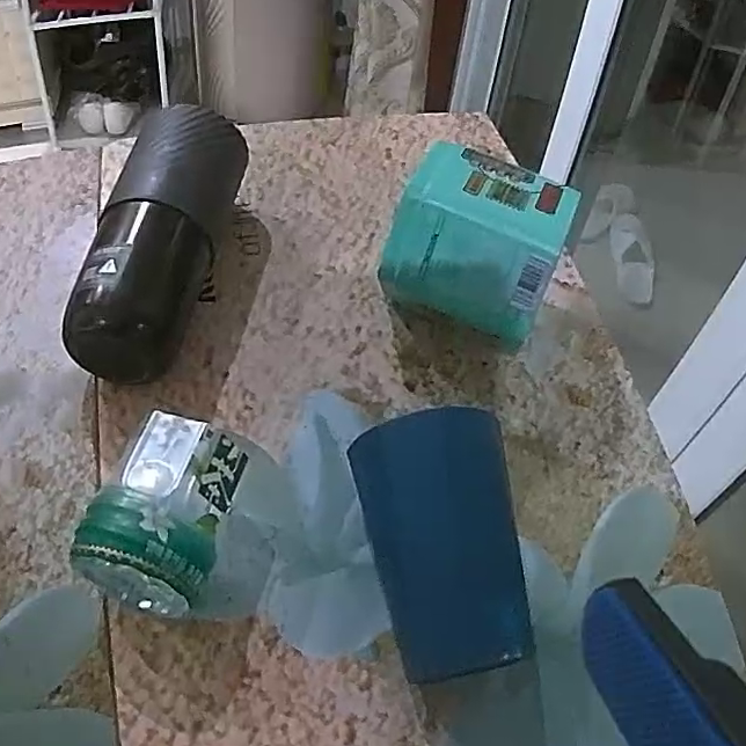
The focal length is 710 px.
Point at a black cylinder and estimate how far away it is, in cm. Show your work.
Position in the image: (154, 242)
Edge pixels: (97, 222), (214, 266)
Size in the image = √((214 − 97)² + (266 − 222)²) = 125 px
Real size ≈ 7.4 cm
Depth = focal length × real size ÷ size in the image = 710 × 7.4 ÷ 125 = 42.0 cm
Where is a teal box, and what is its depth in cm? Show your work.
Position in the image: (478, 242)
Edge pixels: (395, 209), (554, 274)
Size in the image = √((554 − 395)² + (274 − 209)²) = 172 px
Real size ≈ 9.3 cm
Depth = focal length × real size ÷ size in the image = 710 × 9.3 ÷ 172 = 38.4 cm
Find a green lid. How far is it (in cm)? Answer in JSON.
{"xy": [166, 509], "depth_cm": 30.4}
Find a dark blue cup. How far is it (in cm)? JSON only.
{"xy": [440, 546], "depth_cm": 30.4}
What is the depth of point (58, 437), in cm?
39.6
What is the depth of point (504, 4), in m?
1.411
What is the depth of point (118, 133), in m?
1.793
